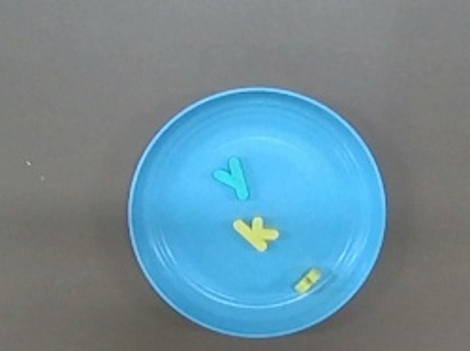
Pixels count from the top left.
(1) Tell me how wide the blue plate at (254, 203) is.
[A] 20 cm
[B] 34 cm
Solution: A
(2) What's the camera's distance to the blue plate at (254, 203)?
[A] 105 cm
[B] 191 cm
[C] 58 cm
[D] 348 cm
Solution: C
